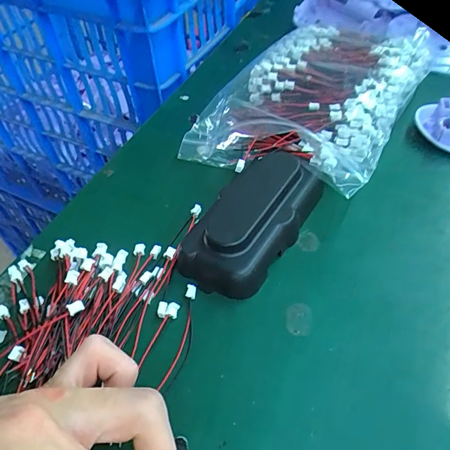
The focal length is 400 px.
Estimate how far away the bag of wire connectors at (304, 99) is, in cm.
29.8
